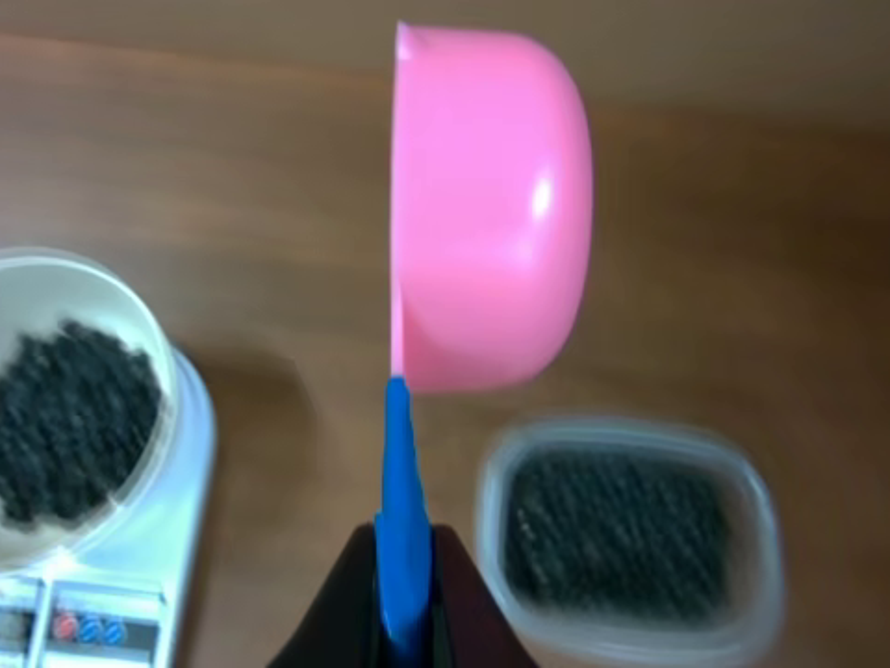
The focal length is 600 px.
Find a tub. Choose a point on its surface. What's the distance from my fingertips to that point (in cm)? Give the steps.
Where the fingertips would meet: at (406, 554), depth ≈ 9.5 cm
Tub: at (759, 537), depth ≈ 33.0 cm
Ahead = object depth - fingertip depth = 33.0 - 9.5 = 23.5 cm
Right of the fingertips ≈ 19.5 cm
Down from the fingertips ≈ 7.8 cm
Straight-line distance = √(ahead² + right² + down²) = √(23.5² + 19.5² + 7.8²) = 31.5 cm
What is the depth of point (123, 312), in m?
0.355
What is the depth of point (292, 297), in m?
0.437
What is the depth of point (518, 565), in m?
0.334
